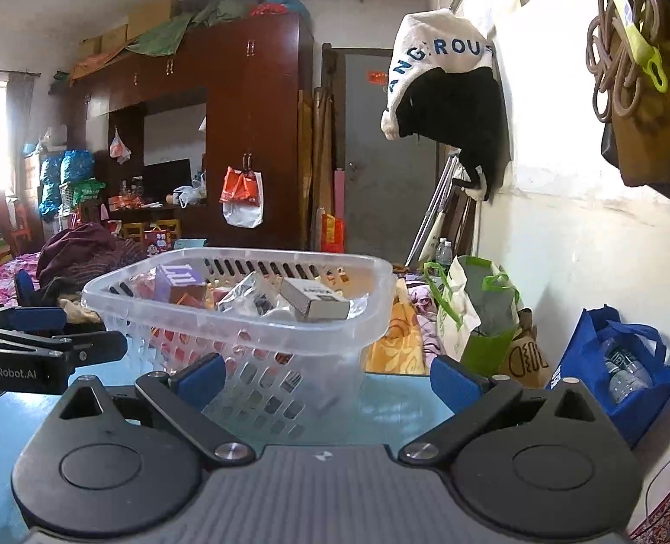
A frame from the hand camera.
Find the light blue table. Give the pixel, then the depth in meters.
(398, 407), 0.29 metres

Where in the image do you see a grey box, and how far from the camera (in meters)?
(314, 298), 0.23 metres

